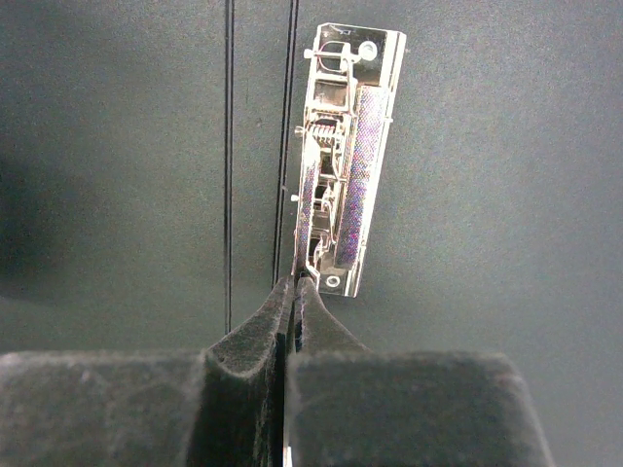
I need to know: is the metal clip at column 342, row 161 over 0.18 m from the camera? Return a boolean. false
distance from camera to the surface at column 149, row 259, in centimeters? 15.8 cm
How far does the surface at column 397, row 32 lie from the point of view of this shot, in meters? 0.117 m
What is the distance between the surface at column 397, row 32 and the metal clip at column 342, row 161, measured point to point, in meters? 0.044 m
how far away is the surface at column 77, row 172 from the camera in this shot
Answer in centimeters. 14.2 cm
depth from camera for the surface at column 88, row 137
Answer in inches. 5.3 in
